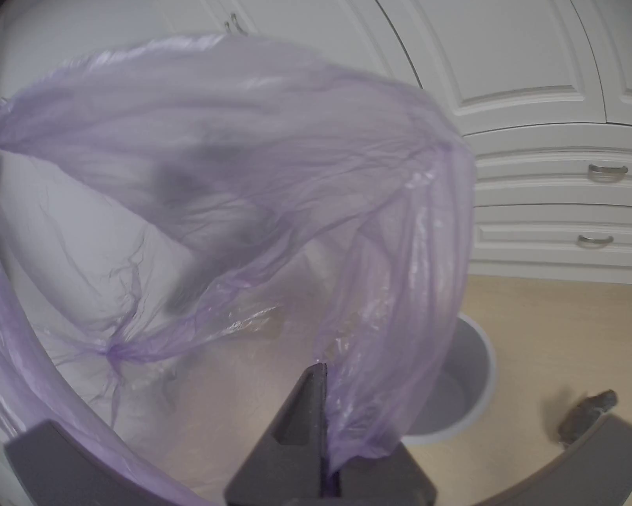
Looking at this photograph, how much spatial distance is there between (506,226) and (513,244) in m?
0.06

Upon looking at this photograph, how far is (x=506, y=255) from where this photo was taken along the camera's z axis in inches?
17.07

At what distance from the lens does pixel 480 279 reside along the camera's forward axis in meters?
0.53

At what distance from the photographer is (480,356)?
225mm

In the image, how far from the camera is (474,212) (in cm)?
43.5

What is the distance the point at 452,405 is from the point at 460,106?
2.084 feet

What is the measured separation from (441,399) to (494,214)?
0.46 m

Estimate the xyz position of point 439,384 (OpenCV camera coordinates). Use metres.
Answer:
(0.278, 0.296, 0.362)

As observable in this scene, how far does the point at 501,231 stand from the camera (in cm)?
41.0

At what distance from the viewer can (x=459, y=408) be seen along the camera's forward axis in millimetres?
293

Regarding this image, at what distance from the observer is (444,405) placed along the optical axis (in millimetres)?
324

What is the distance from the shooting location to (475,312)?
458 mm

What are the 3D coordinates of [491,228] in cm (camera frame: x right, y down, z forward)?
(46.0, -7.0, 42.5)

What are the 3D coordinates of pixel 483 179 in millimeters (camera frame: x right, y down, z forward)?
(388, -176, 373)

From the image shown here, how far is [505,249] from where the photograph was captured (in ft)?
1.41
